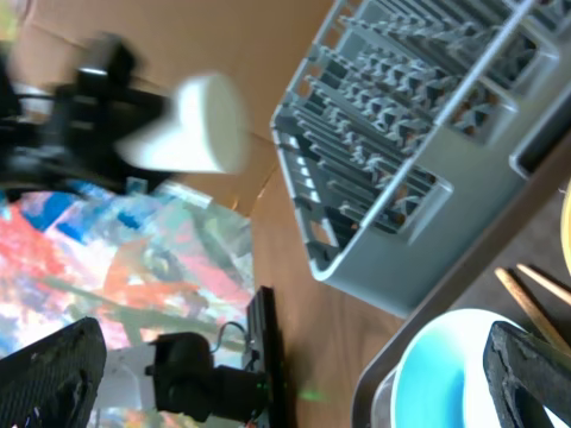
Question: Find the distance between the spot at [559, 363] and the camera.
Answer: 7.1 cm.

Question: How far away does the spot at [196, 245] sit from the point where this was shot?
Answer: 108.6 cm.

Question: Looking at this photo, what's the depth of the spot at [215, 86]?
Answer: 28.3 cm.

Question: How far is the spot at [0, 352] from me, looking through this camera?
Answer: 109.2 cm.

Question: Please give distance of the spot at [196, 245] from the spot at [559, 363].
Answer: 106.0 cm.

